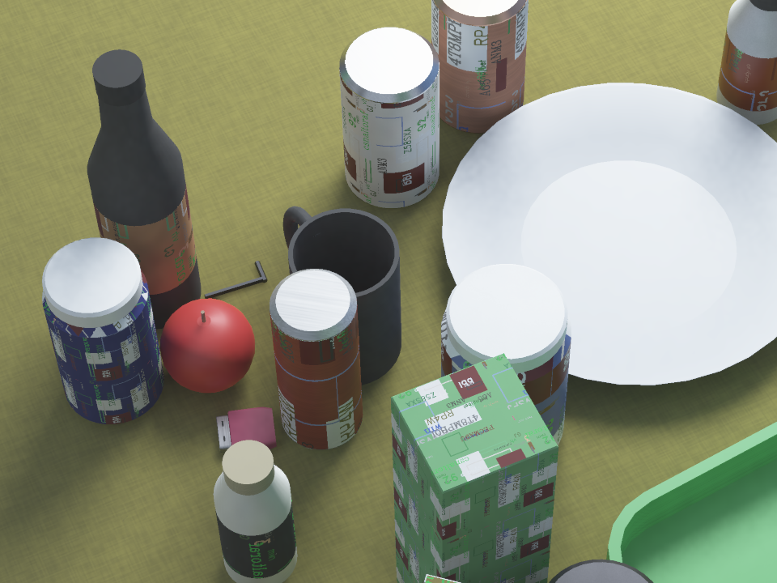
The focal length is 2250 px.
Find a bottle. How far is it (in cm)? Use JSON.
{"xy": [142, 186], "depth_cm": 139.0}
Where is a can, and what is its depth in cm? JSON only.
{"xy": [390, 117], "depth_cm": 147.7}
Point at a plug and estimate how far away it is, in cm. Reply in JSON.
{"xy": [246, 427], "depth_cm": 145.2}
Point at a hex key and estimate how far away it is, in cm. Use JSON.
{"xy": [241, 285], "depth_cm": 152.4}
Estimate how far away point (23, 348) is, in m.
1.502
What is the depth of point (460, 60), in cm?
153.6
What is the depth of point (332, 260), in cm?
147.6
